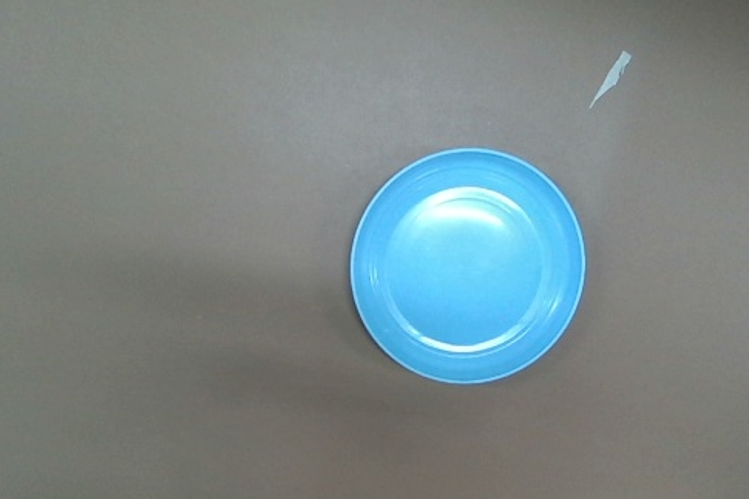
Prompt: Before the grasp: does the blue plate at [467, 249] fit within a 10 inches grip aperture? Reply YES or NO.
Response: YES

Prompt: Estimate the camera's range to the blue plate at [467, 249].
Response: 20.3 inches

